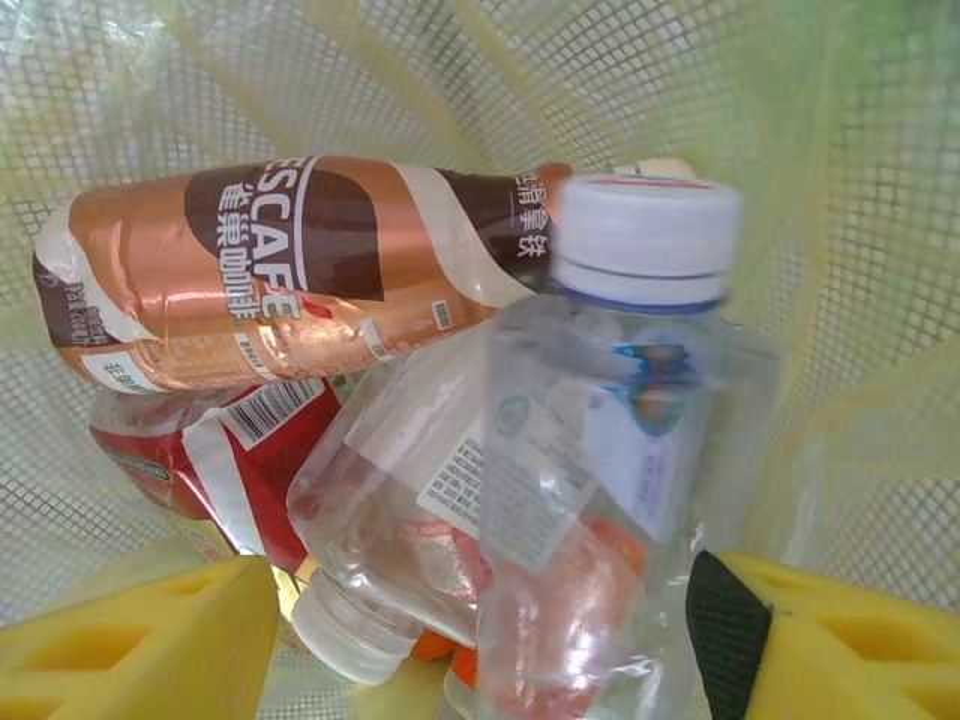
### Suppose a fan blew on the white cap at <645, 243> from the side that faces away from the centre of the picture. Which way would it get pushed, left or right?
Left

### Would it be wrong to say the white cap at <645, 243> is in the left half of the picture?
Yes

